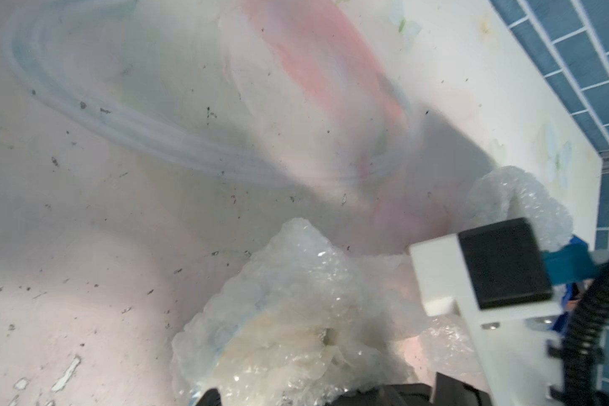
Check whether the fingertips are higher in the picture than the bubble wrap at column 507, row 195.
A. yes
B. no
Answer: B
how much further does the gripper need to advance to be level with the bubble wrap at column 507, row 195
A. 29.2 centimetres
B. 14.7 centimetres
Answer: B
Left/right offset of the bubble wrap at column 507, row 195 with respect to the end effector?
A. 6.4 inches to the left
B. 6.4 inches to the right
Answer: B
